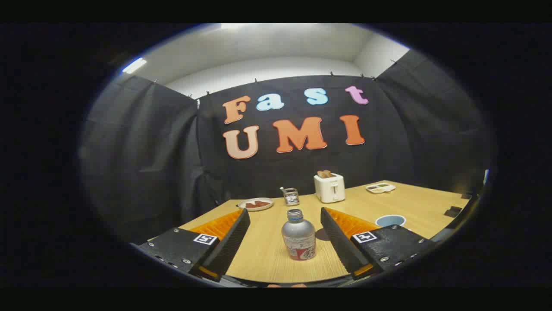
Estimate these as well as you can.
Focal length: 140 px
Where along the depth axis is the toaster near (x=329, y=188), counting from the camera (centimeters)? 63.3
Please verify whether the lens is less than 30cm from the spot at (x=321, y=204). no
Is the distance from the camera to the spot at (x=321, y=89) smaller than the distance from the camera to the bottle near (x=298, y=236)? no
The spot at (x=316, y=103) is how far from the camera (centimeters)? 90.7
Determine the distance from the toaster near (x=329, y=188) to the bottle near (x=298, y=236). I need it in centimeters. 45.1
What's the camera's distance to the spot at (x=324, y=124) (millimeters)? 901
